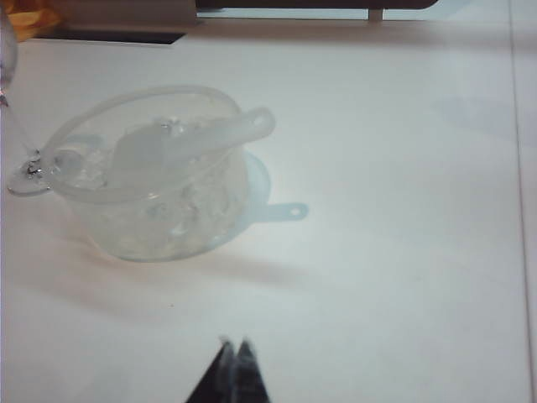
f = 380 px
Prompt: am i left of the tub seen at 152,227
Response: nope

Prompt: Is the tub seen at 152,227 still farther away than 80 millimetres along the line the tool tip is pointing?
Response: yep

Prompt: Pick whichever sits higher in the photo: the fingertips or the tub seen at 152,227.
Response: the tub seen at 152,227

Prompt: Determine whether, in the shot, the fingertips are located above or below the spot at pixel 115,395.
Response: above

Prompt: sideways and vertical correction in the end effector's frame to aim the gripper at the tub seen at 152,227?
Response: left: 82 millimetres, then down: 80 millimetres

